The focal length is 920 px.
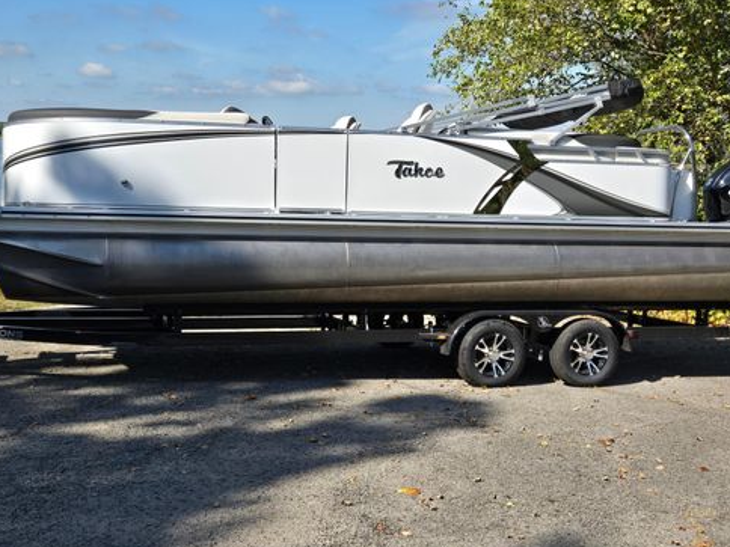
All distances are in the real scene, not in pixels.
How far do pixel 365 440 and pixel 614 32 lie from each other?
31.9 ft

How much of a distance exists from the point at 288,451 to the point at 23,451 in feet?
5.48

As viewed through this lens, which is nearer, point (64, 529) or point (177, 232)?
point (64, 529)

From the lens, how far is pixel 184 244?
7.10 metres

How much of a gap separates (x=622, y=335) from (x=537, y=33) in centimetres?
681

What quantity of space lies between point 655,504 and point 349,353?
453cm

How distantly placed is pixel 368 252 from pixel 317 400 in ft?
4.15

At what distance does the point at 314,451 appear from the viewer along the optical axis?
5991 millimetres

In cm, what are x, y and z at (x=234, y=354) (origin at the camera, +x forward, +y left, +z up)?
(903, 129, -80)

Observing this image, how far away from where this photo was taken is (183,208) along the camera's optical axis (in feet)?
24.0

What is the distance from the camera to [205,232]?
7.15m

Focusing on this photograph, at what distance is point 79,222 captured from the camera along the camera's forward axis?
693 centimetres

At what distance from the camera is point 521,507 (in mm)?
5157

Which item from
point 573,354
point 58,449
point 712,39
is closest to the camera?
point 58,449

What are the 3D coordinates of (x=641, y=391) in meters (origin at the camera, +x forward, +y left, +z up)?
(8.26, -2.48, -1.05)

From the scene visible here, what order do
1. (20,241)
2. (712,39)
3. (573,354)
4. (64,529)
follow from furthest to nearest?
(712,39), (573,354), (20,241), (64,529)

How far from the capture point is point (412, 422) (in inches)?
267

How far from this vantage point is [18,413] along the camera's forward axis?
6563 millimetres

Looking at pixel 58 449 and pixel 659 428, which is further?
pixel 659 428

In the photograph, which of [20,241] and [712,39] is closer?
[20,241]

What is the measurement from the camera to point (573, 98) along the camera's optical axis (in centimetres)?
868

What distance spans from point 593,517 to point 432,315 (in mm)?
3923

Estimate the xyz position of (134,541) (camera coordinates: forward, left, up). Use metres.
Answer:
(4.44, 1.12, -1.30)
